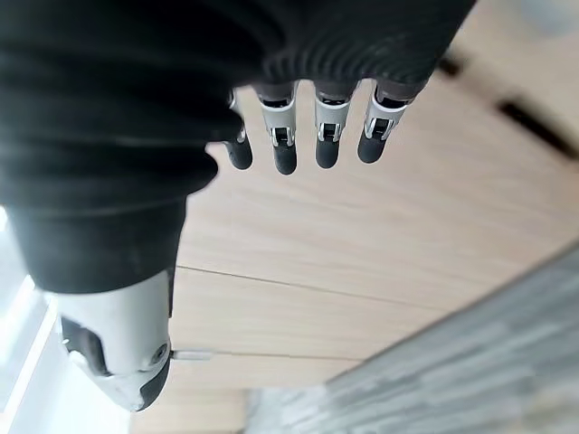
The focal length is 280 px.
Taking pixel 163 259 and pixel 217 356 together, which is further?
pixel 217 356

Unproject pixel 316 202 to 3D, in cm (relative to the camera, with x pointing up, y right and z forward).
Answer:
(4.6, 6.5, 46.0)

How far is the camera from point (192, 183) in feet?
0.204

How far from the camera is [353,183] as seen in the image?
0.439m

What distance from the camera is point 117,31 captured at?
4.3 centimetres

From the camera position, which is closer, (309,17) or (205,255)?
(309,17)

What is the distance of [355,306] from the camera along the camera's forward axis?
709 millimetres

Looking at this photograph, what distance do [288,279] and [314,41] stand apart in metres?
0.568

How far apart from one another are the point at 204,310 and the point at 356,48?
0.676 meters

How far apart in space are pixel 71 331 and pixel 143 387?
26mm

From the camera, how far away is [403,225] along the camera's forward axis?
508 mm

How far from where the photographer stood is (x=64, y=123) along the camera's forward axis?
4.6cm

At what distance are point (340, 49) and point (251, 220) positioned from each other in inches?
16.59

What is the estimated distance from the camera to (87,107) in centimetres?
4.5

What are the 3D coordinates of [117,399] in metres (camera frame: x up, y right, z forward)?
(-0.048, -0.045, 0.080)

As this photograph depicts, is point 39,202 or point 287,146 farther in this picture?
point 287,146

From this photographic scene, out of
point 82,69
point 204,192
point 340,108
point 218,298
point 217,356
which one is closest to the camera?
point 82,69

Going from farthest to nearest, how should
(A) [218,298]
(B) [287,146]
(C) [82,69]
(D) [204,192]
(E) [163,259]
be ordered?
(A) [218,298] > (D) [204,192] > (B) [287,146] > (E) [163,259] > (C) [82,69]

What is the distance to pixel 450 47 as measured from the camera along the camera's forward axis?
0.305m

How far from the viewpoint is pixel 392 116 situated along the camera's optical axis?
131 millimetres

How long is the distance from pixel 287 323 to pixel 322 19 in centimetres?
74.3

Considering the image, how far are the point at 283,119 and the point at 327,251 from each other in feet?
1.437

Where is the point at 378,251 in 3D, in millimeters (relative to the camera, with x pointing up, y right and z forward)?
(-43, 202, 559)
